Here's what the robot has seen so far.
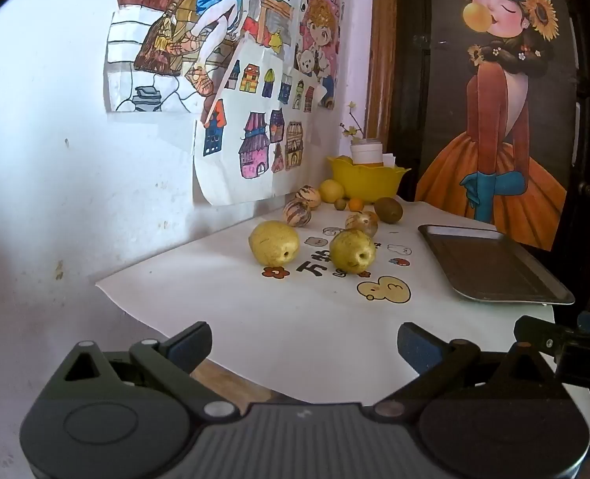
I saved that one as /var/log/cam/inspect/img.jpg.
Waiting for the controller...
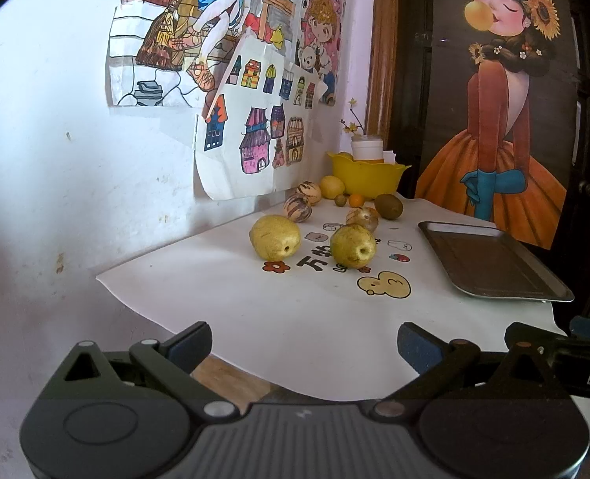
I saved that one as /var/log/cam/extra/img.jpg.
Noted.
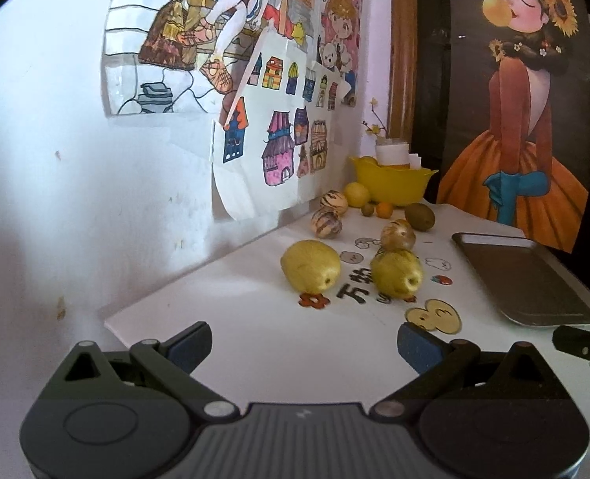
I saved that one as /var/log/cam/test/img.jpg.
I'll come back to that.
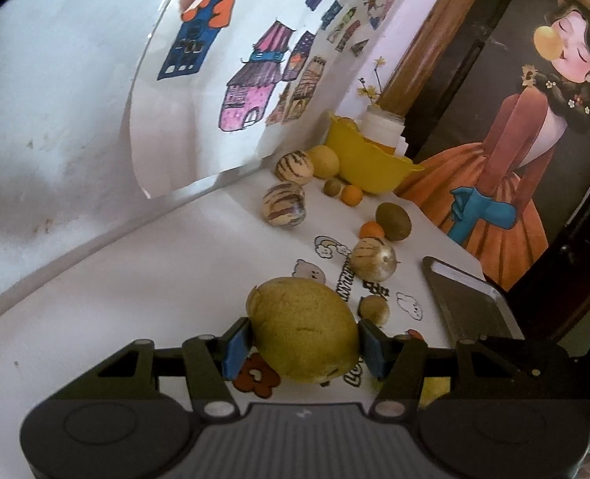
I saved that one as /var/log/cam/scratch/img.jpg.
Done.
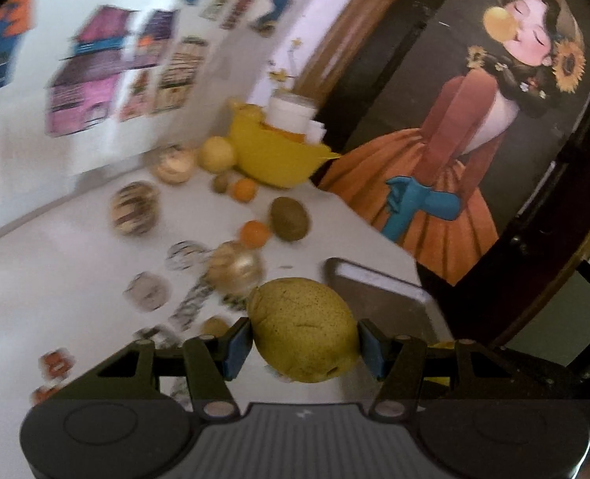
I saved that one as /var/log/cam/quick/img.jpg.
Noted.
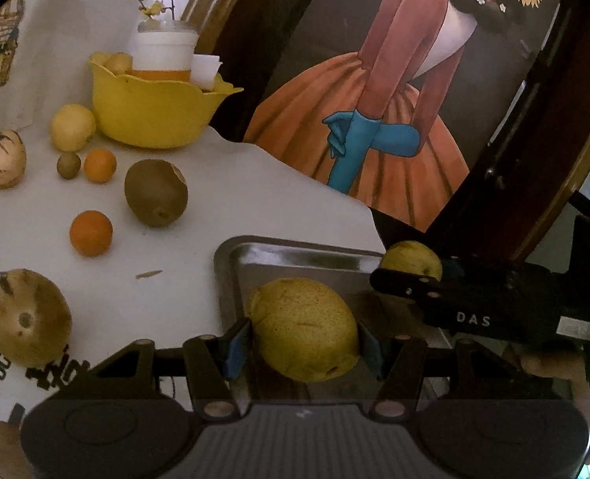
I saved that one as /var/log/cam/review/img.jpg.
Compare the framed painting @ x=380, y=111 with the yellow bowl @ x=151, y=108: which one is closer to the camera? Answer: The yellow bowl.
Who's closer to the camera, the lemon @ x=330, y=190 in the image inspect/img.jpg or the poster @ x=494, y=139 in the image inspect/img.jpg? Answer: The lemon.
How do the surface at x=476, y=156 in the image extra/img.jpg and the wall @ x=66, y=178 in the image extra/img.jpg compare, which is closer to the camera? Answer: The wall @ x=66, y=178 in the image extra/img.jpg.
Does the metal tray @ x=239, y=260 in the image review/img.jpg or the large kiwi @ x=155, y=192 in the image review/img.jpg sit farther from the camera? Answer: The metal tray.
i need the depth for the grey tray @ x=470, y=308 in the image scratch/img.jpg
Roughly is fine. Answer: 37 centimeters.
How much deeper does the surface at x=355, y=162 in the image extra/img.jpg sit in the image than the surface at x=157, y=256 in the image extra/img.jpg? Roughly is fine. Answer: 34 centimeters.
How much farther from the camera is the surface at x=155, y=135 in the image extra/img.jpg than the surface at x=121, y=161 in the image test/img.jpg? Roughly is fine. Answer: 8 centimeters.
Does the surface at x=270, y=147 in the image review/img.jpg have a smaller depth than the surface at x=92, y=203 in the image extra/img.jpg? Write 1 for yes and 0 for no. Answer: 0
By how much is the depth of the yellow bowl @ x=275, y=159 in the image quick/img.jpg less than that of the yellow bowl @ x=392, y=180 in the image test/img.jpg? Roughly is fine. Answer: 16 centimeters.
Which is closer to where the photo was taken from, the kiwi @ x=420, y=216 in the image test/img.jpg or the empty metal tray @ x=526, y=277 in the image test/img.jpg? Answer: The empty metal tray.
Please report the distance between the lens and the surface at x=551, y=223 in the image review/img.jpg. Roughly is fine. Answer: 52 centimeters.
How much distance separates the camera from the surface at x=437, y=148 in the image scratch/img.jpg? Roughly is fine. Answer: 78 centimeters.
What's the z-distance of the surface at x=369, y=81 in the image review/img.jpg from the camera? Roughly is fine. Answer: 60 centimeters.
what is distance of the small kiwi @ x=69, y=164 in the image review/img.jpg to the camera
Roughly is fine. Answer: 21 centimeters.
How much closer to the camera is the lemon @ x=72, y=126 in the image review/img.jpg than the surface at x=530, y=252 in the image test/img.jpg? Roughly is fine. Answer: 19 centimeters.
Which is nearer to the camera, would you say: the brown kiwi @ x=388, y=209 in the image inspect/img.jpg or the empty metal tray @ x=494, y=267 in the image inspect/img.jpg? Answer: The empty metal tray.
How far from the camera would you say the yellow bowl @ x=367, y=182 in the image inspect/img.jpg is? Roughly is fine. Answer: 66 centimeters.
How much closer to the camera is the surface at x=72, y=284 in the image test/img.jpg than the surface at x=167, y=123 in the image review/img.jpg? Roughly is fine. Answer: 10 centimeters.
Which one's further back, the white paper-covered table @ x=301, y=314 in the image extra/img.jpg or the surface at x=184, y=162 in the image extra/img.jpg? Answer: The surface at x=184, y=162 in the image extra/img.jpg.
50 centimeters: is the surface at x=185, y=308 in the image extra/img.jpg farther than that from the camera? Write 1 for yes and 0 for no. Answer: 0
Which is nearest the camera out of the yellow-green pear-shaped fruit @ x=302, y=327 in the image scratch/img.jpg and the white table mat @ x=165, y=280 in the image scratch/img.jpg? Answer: The yellow-green pear-shaped fruit.
